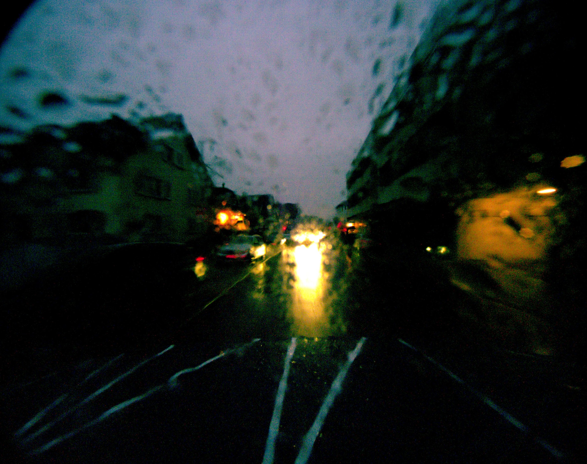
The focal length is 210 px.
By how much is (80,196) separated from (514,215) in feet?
72.6

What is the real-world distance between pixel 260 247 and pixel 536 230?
13.4m

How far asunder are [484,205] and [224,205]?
19238 mm

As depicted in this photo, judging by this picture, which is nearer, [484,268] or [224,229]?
[484,268]

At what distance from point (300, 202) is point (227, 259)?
64.0m

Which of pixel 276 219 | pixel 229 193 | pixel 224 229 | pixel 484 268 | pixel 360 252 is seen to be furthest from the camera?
pixel 276 219

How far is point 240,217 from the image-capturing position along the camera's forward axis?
27074mm

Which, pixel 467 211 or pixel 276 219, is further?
pixel 276 219

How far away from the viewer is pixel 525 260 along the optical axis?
31.8 feet

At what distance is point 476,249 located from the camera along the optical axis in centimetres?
988

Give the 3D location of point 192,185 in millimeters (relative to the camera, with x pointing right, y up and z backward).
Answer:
(-8641, 4117, -17418)

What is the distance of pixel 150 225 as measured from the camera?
45.1 ft

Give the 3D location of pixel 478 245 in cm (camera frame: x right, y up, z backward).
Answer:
(882, -51, -991)

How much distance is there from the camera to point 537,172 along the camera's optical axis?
6393 mm

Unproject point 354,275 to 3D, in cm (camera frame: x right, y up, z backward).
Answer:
(237, -162, -816)

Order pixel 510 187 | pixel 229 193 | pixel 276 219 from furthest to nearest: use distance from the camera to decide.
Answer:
1. pixel 276 219
2. pixel 229 193
3. pixel 510 187

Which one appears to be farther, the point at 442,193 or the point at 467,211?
the point at 467,211

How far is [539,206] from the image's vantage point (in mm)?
9520

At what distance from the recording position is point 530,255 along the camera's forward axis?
379 inches

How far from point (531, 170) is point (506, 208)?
13.4ft

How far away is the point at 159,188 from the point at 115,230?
4.29 m

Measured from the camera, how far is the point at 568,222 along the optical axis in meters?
5.54

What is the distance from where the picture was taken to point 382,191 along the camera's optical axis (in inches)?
634
